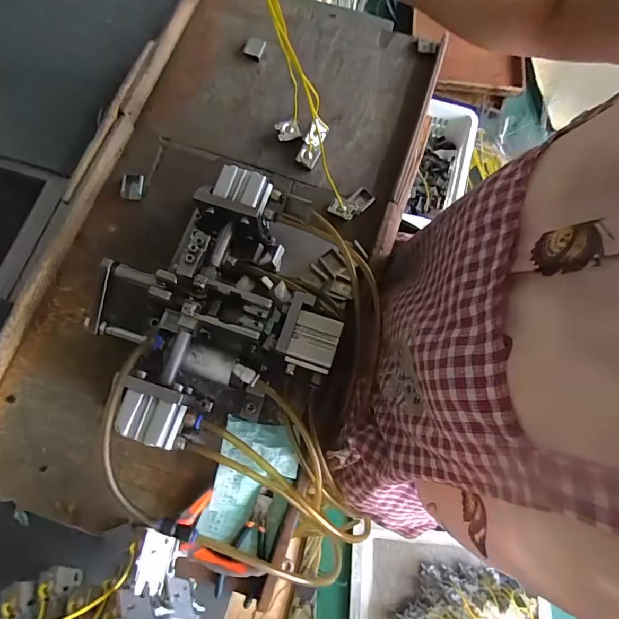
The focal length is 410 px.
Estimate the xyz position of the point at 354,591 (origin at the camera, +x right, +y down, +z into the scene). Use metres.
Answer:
(0.122, 0.774, 1.123)

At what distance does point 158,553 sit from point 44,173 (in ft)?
1.718

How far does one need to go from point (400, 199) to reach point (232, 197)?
0.227 m

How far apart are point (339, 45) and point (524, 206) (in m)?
0.528

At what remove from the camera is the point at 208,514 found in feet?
1.513

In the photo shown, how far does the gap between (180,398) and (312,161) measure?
35.8 centimetres

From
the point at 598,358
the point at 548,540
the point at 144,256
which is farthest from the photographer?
the point at 144,256

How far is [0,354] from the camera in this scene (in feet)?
1.562

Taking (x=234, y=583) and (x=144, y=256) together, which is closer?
(x=234, y=583)

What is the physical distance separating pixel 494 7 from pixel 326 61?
0.316m

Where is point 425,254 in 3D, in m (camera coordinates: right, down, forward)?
(0.104, -0.049, 0.373)

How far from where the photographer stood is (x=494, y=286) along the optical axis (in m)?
0.230

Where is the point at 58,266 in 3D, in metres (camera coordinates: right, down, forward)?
(-0.314, -0.054, 0.512)

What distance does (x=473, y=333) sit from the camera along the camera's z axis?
237mm

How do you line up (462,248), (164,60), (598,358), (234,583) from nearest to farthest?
(598,358), (462,248), (234,583), (164,60)

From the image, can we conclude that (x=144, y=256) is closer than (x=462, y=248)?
No

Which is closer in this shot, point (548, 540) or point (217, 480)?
point (548, 540)

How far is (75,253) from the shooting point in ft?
1.748

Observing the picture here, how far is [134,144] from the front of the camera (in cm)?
56.4

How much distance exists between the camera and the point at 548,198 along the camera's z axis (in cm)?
22.9

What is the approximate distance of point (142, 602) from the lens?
358 mm

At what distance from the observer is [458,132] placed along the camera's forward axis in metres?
1.191

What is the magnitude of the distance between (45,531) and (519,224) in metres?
0.554
